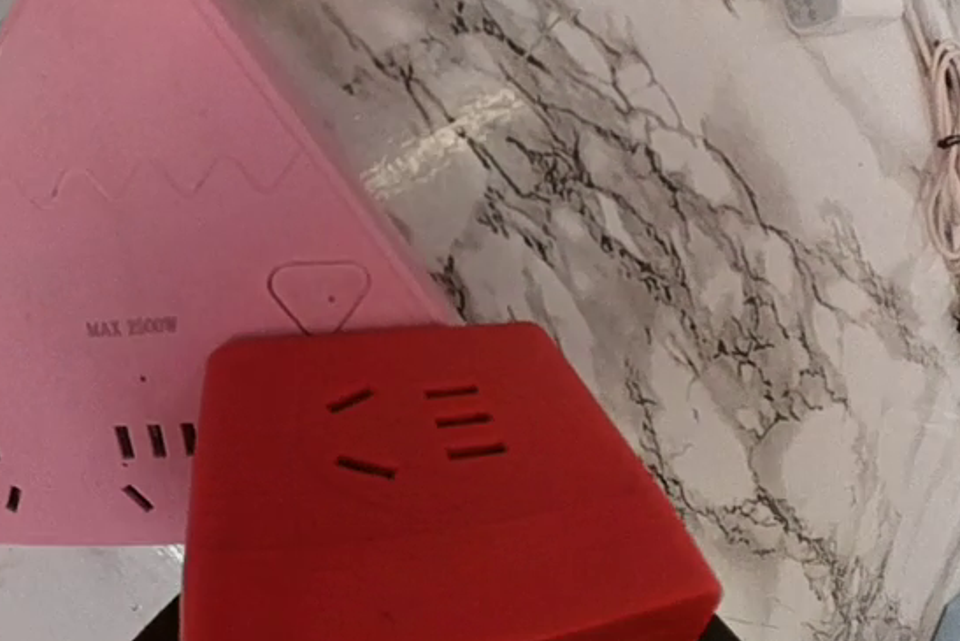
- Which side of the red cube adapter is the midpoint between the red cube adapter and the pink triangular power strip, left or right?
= left
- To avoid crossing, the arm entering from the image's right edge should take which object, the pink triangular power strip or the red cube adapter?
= the red cube adapter
